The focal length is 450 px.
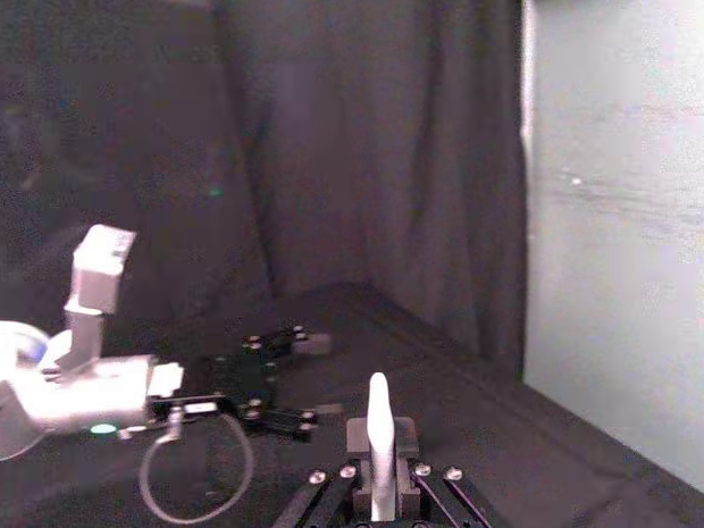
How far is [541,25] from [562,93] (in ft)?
0.395

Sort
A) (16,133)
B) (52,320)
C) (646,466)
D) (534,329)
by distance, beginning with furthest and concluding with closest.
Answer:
(534,329) → (52,320) → (16,133) → (646,466)

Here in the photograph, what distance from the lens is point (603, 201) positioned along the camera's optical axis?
2.336 ft

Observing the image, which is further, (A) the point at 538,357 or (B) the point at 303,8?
(A) the point at 538,357

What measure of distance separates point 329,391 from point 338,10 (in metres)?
0.600

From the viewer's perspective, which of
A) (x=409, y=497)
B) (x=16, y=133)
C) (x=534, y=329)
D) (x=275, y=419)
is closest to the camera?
(x=409, y=497)

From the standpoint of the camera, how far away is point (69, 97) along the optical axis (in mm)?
662

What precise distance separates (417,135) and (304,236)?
0.278m

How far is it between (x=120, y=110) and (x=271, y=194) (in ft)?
0.884

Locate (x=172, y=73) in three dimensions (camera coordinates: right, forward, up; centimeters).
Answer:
(-28.0, 69.0, 29.7)

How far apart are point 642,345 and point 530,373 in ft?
0.870

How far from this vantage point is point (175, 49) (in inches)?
26.83

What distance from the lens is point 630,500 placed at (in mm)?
362

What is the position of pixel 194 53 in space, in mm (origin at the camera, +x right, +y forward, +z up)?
(-245, 692, 328)

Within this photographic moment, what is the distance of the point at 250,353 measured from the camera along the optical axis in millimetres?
393

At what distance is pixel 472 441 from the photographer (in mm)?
447

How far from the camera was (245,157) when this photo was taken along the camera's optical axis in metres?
0.768

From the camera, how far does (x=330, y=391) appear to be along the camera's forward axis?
553mm

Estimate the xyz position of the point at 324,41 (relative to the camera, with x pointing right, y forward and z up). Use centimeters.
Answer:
(-4.6, 74.0, 37.0)

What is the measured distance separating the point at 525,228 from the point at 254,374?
624mm

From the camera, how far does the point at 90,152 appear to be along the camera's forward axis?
0.693m

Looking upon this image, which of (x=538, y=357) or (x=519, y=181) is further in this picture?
(x=538, y=357)

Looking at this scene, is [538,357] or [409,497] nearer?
[409,497]
